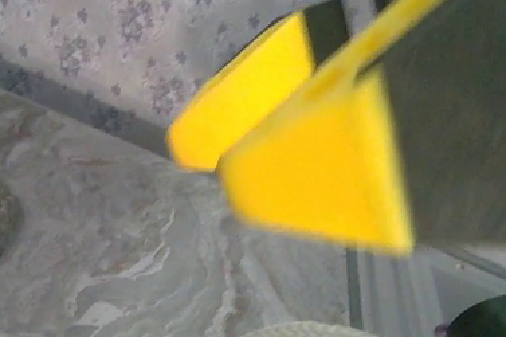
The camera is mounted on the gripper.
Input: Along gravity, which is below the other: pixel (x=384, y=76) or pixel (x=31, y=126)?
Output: pixel (x=31, y=126)
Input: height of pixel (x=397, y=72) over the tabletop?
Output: approximately 26.9 centimeters
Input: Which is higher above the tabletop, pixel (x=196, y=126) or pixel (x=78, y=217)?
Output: pixel (x=196, y=126)
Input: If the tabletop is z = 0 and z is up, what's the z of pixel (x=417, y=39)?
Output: approximately 27.4 centimeters
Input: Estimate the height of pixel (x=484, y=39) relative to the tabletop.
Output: approximately 27.8 centimeters
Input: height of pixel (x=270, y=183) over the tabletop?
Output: approximately 23.9 centimeters
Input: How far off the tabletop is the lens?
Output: approximately 29.1 centimeters
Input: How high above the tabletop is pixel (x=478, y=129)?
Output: approximately 26.5 centimeters
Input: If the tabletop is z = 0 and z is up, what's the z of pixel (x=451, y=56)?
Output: approximately 27.4 centimeters
